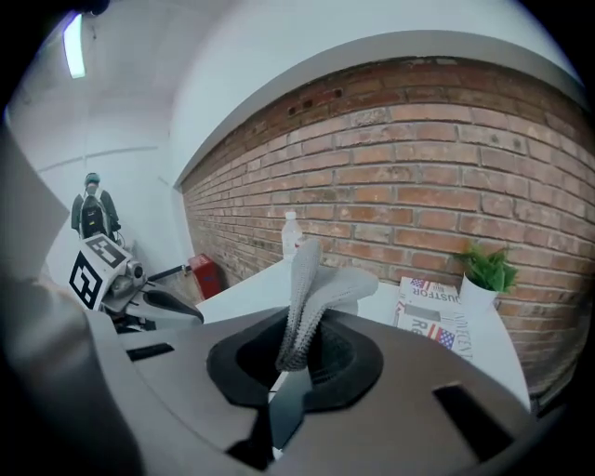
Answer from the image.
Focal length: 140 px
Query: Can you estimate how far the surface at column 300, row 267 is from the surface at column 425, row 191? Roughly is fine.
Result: 0.40 metres
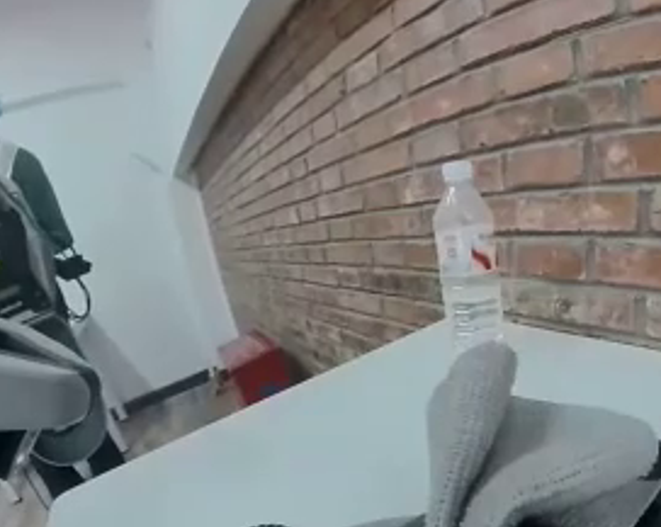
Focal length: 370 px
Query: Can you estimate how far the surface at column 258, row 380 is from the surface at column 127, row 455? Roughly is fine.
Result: 1.26 metres
